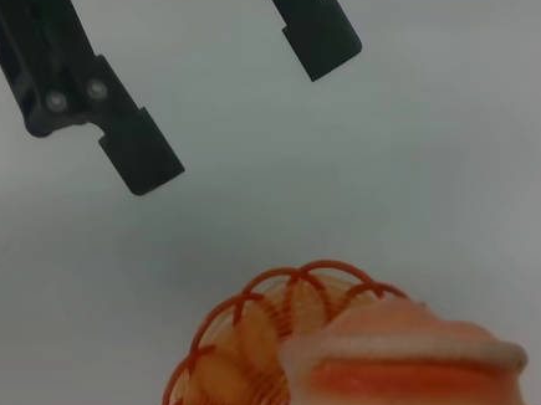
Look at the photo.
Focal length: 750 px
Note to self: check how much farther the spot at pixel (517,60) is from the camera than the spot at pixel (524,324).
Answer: The spot at pixel (517,60) is farther by 7.7 centimetres.
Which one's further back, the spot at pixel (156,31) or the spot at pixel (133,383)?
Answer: The spot at pixel (156,31) sits farther back.
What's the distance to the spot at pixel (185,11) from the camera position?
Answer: Its depth is about 42.4 centimetres.
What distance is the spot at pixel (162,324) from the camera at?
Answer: Estimated at 33.8 centimetres.
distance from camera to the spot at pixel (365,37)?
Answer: Looks like 43.3 centimetres.
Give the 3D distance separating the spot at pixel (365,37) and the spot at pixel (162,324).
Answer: About 20.4 centimetres apart.
